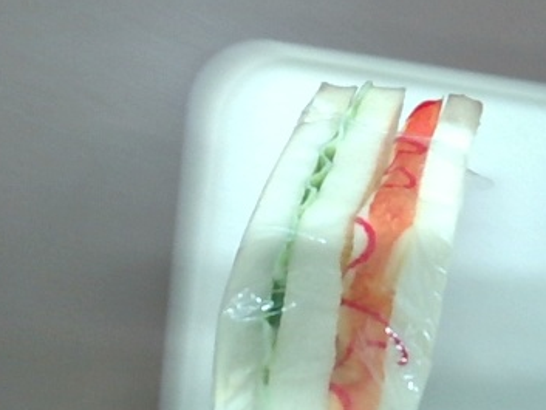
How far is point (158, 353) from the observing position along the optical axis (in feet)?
0.975

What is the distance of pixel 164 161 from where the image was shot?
0.959 ft

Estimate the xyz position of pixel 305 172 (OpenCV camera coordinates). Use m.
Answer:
(0.008, -0.008, 0.148)

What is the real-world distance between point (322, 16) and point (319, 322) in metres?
0.193

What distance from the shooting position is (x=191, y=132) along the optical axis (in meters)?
0.291

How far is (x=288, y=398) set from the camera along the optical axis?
12.1 cm

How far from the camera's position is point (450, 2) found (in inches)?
11.04

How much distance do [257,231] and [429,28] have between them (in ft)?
0.600

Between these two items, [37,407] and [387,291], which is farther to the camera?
[37,407]

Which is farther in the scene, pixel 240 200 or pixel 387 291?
pixel 240 200

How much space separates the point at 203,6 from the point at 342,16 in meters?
0.064

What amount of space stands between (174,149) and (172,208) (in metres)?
0.027

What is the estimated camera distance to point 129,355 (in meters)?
0.298

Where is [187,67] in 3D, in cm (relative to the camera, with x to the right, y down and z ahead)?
(-3.8, -6.3, 28.9)

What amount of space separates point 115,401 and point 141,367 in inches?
0.85

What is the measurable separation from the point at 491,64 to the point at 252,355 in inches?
8.37

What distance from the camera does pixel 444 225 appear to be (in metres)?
0.139

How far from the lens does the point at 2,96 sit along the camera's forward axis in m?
0.295

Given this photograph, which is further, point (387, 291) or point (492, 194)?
point (492, 194)

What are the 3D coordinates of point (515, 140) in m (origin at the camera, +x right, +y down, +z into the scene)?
(0.118, -0.032, 0.281)

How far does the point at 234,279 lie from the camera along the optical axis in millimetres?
138
